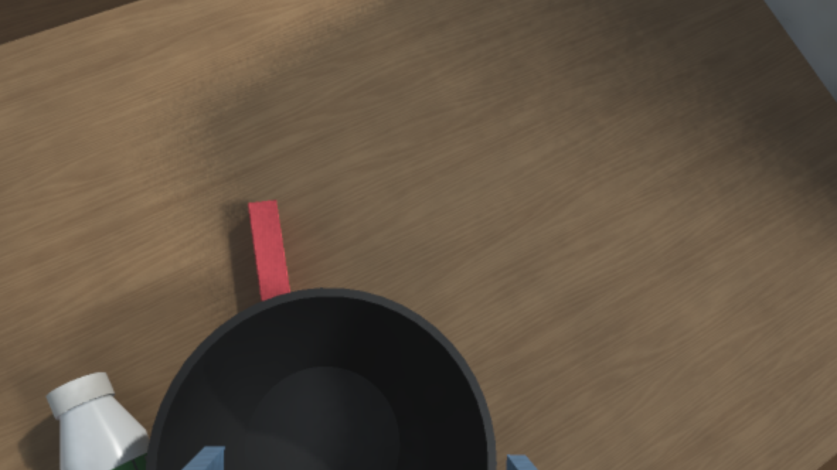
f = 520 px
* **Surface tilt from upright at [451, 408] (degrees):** 16 deg
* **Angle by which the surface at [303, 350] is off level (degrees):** 52 deg
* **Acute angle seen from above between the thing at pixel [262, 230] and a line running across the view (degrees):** 78 deg
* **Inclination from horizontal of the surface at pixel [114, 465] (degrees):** 21 deg
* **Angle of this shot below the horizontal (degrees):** 68 deg
